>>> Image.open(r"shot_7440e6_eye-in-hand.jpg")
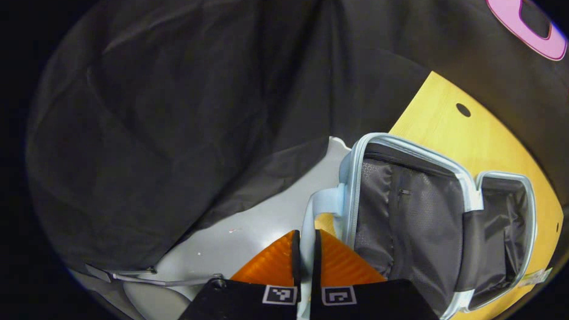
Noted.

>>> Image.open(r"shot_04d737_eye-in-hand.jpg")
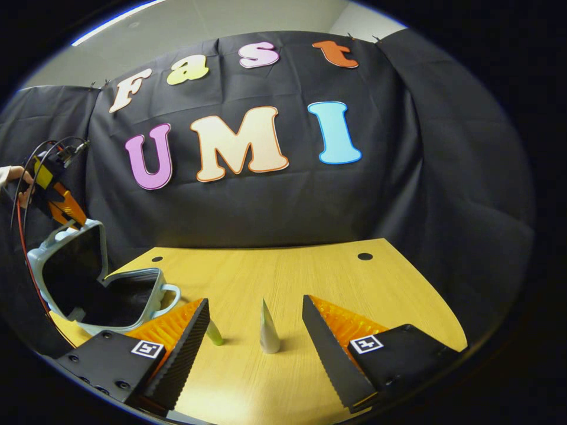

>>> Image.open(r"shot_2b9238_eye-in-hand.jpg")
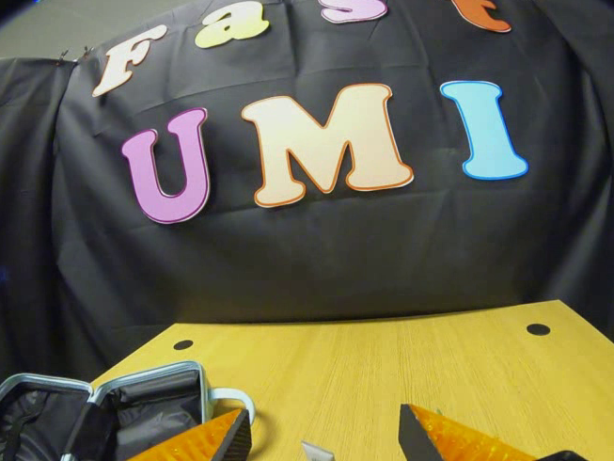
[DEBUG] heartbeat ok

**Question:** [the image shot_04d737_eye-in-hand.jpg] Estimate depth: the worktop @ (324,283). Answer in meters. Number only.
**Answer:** 0.531

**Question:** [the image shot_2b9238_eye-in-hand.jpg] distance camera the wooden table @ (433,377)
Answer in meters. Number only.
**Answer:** 0.444

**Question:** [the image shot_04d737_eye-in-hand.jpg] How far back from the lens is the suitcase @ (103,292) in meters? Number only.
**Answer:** 0.330

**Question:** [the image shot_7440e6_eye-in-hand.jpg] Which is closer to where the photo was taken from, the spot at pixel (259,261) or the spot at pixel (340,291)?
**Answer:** spot at pixel (340,291)

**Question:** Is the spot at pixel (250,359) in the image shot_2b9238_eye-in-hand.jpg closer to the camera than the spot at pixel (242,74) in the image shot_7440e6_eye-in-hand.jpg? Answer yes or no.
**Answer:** no

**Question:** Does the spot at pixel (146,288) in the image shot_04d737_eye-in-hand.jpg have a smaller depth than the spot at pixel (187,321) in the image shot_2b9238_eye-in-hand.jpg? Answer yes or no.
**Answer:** yes

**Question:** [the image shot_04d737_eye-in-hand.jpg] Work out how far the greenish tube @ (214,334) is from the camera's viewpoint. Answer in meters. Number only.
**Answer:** 0.279

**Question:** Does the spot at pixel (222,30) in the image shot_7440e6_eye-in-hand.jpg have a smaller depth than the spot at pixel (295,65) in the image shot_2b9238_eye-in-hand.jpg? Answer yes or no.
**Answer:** yes

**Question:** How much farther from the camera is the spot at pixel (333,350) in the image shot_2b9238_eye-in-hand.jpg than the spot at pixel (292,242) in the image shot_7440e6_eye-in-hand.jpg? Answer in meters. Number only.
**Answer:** 0.487

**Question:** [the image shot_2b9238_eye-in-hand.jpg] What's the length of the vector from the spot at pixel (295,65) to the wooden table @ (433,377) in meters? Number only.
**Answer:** 0.887

